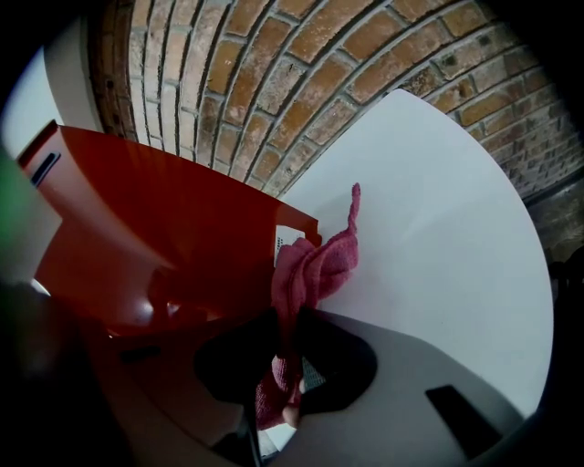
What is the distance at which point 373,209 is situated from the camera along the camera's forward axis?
149 mm

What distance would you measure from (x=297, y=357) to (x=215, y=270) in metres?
0.102

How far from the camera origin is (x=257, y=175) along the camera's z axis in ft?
1.250

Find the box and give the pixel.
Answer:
[155, 237]

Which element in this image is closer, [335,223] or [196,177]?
[196,177]

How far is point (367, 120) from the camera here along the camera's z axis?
0.182 meters

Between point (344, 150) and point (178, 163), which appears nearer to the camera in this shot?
point (178, 163)

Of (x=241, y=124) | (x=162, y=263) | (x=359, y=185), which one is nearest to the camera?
(x=162, y=263)

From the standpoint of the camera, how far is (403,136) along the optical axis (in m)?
0.121

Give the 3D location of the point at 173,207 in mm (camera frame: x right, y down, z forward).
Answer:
(-104, -27, 100)

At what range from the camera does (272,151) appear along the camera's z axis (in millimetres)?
305

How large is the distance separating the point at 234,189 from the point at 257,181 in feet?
0.953

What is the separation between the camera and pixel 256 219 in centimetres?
13.6

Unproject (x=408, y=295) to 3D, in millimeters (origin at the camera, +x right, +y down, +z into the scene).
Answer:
(100, 49, 90)

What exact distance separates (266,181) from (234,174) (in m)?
0.106

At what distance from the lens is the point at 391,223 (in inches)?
4.88

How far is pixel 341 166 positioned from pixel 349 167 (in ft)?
0.069

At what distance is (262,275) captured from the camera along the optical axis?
128mm

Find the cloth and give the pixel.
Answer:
(311,264)
